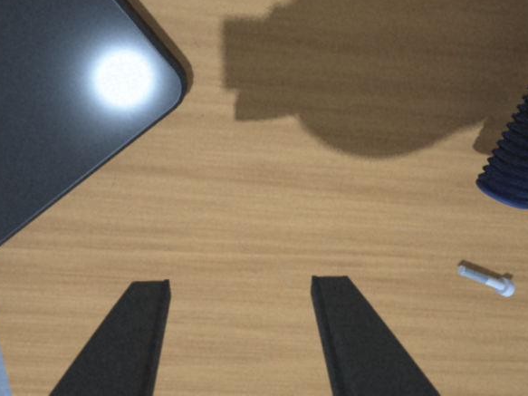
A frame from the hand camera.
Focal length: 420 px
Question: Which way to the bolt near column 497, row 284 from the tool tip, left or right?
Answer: right

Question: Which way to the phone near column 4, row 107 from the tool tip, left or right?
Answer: left

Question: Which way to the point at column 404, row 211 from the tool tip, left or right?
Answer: right

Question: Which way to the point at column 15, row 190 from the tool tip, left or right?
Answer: left

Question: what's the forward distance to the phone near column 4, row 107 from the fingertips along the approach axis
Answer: 0.063 m

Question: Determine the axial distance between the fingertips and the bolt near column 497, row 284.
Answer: 0.063 m

